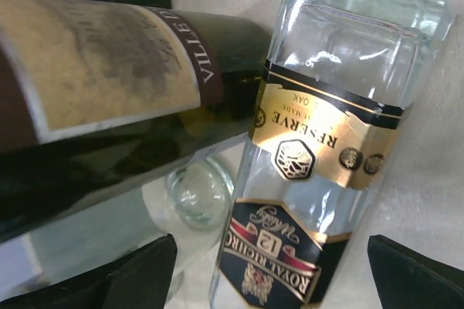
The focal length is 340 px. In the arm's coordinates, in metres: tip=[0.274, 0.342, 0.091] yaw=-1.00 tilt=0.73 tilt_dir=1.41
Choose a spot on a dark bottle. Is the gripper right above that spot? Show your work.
Dark bottle: at (59, 127)
Going straight down, the gripper lands at: (285, 234)
Error right in the image ≈ -0.022 m
Error up in the image ≈ 0.059 m
Image right, in the arm's axes = (cos(yaw), sin(yaw)) = (cos(-1.00), sin(-1.00)) = (0.540, -0.841)
Image up, in the arm's axes = (-sin(yaw), cos(yaw)) = (0.841, 0.540)
Move = error right × image right + error up × image up = -0.022 × (0.540, -0.841) + 0.059 × (0.841, 0.540) = (0.038, 0.050) m
New position = tip + move = (0.274, 0.342) + (0.038, 0.050) = (0.312, 0.392) m
Distance to move = √(0.038² + 0.050²) = 0.063 m
Lined up (within 0.02 m)? 0.063 ≥ 0.02, so no
